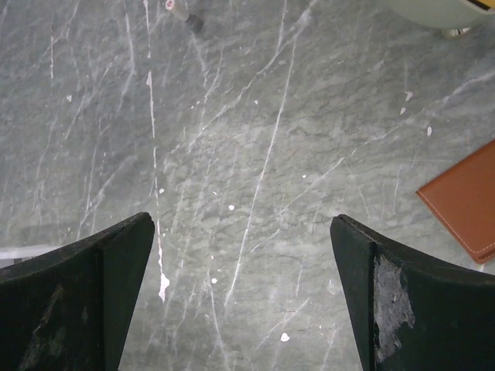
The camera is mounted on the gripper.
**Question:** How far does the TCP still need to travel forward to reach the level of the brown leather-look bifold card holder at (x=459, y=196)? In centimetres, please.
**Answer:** 7.5 centimetres.

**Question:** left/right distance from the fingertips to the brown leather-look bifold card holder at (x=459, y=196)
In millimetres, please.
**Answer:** 182 millimetres right.

